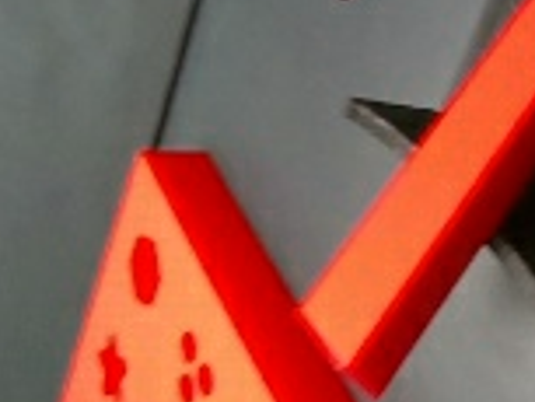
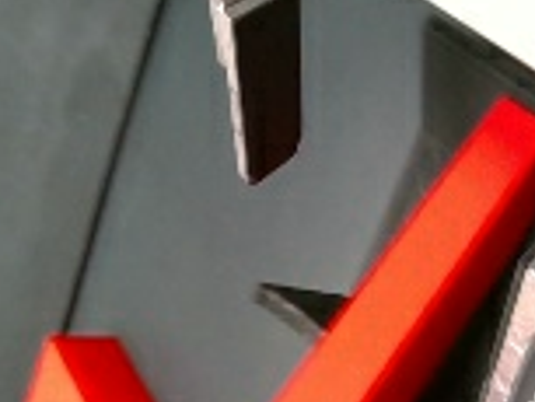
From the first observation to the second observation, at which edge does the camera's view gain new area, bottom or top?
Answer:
Top
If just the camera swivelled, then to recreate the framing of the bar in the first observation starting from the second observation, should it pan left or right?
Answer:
Left
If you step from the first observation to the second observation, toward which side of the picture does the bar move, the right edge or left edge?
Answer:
Left edge
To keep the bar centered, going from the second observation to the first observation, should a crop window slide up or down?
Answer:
Up
